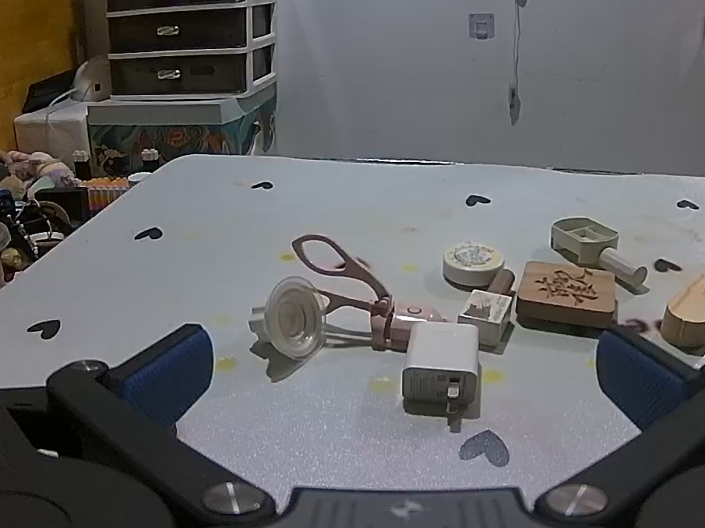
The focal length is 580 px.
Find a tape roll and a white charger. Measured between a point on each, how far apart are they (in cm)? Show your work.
Tape roll: at (473, 264), depth ~ 47.9 cm
White charger: at (442, 365), depth ~ 33.6 cm
Difference in the image plane ~ 5.6 cm
Depth difference = 47.9 - 33.6 = 14.3 cm
Total distance = sqrt(difference in the image plane**2 + depth difference**2) = sqrt(5.6**2 + 14.3**2) = 15.4 cm
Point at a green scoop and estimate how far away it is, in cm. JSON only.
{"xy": [593, 243], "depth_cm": 49.8}
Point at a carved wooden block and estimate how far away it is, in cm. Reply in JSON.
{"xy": [568, 293], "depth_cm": 42.8}
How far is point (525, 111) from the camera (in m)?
1.294
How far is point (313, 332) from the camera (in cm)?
39.8
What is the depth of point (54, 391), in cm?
7.8
